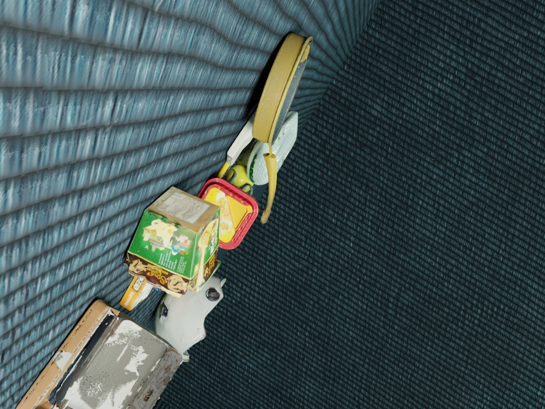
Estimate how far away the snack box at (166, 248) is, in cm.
72.9
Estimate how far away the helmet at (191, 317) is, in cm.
145.6
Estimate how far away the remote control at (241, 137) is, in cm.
103.2
